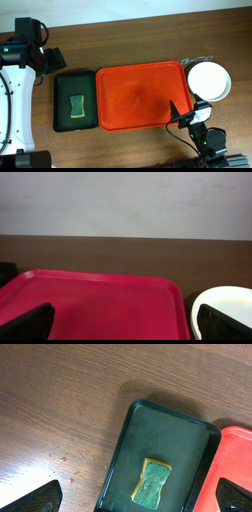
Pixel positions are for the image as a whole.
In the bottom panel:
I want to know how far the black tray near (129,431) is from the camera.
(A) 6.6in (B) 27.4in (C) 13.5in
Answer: C
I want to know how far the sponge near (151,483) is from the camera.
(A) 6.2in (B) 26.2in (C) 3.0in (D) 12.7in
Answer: D
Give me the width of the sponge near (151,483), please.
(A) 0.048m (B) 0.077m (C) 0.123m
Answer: A
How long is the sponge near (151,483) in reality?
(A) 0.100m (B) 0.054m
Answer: A
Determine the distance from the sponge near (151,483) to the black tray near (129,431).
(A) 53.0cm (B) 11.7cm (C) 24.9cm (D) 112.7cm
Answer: B
